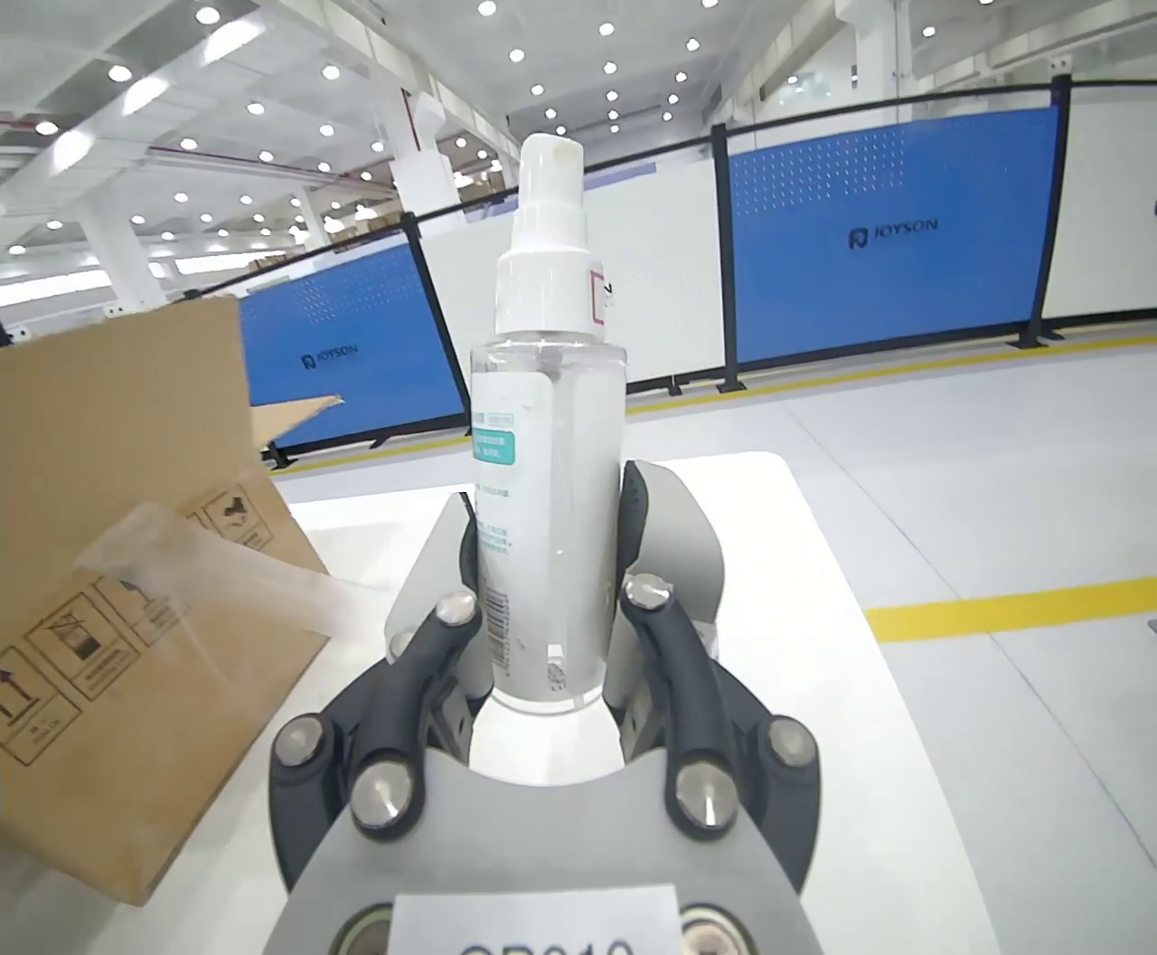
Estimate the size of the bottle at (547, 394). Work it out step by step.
Real size ~ 13.8 cm
Edges: (541, 713), (552, 136)
Size in the image = sqrt((552 - 541)**2 + (713 - 136)**2) = 577 px
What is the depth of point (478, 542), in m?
0.109
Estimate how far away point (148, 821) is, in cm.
23.6
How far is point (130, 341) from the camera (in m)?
0.214
